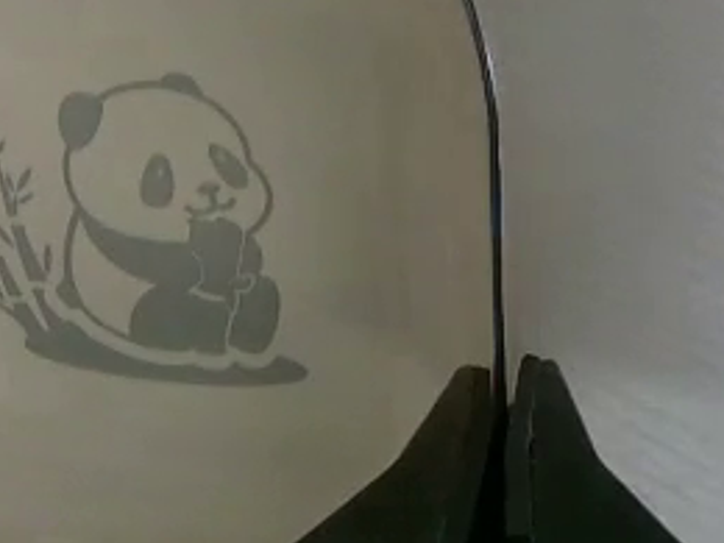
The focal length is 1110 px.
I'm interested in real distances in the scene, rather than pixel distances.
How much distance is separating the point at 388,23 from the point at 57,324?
0.245ft

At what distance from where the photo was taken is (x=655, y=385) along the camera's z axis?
158mm

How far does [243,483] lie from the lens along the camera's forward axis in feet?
0.607

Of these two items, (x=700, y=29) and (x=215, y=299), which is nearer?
(x=700, y=29)

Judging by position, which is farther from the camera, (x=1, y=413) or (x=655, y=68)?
(x=1, y=413)

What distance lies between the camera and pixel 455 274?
0.162 m

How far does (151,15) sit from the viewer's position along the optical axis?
16.2 centimetres

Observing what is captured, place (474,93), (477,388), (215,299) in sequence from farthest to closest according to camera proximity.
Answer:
(215,299)
(474,93)
(477,388)

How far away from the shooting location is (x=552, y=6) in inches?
5.73

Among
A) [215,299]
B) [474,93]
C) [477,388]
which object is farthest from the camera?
[215,299]

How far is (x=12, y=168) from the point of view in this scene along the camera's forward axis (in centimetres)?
17.7

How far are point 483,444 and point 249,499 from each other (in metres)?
0.083

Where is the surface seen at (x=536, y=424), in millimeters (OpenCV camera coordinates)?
(18, 16, 114)

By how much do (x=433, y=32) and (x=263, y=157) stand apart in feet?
0.103

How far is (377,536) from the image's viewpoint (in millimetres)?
89

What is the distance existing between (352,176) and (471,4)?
3.0 cm

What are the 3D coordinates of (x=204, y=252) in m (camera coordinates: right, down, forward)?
(-0.023, -0.003, 0.173)

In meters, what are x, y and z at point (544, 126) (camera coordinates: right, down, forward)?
(0.025, -0.020, 0.151)

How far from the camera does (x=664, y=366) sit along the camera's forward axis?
0.157m

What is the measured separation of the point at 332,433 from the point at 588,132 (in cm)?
6.3

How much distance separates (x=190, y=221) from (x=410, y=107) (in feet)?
0.128

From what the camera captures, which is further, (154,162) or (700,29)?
(154,162)

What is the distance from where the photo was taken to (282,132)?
0.530 feet
